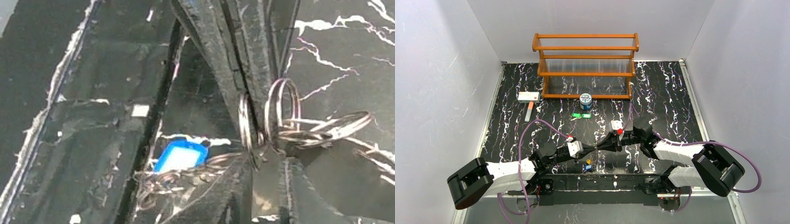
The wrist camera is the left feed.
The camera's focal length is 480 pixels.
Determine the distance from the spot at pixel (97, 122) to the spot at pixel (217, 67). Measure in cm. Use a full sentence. As the crow flies, the spot at pixel (97, 122) to the spot at pixel (217, 67) is 18.2 cm.
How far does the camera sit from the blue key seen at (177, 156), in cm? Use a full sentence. Relative to the camera, the blue key seen at (177, 156) sits at a depth of 28.3 cm.
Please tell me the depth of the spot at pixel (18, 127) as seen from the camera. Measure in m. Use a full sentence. The spot at pixel (18, 127) lies at roughly 0.319 m from the camera.
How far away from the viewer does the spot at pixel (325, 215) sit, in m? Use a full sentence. Along the camera's viewing axis, the spot at pixel (325, 215) is 0.092 m out.
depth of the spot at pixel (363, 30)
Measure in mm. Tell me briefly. The spot at pixel (363, 30) sits 311 mm from the camera.
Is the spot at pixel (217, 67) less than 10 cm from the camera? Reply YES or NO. NO
